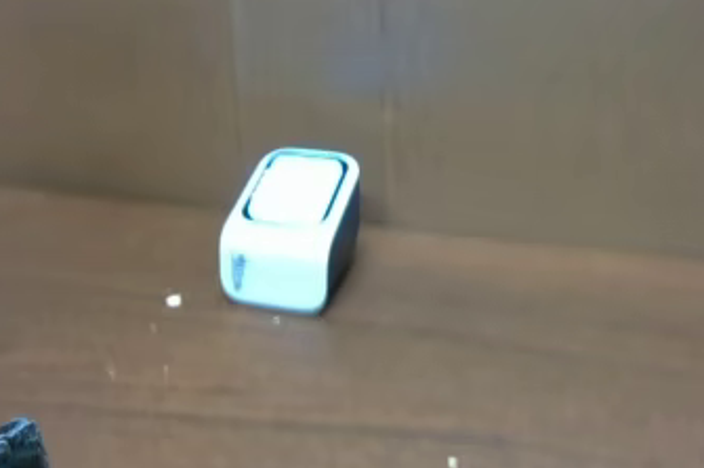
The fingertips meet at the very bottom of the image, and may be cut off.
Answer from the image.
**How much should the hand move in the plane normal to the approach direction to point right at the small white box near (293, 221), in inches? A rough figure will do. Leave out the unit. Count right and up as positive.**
(-3, -6)

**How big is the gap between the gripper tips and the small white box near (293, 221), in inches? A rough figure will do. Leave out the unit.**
17

